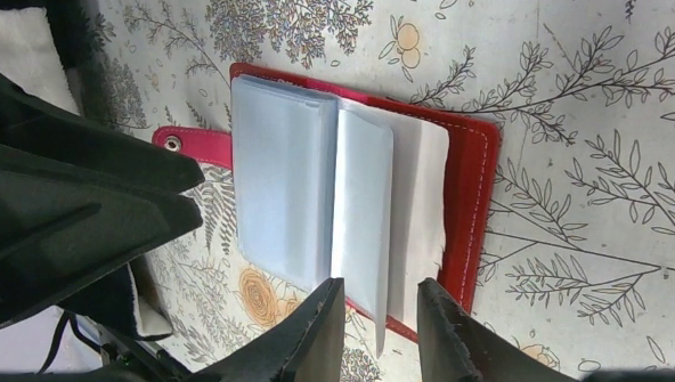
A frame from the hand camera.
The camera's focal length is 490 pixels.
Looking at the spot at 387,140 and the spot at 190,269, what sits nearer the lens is the spot at 387,140.
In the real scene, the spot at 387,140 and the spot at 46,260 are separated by 5.2 inches, point to point.
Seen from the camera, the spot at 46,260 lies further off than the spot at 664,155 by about 2.1 inches.
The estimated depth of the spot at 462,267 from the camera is 7.5 inches.
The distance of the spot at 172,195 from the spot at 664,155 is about 6.6 inches.
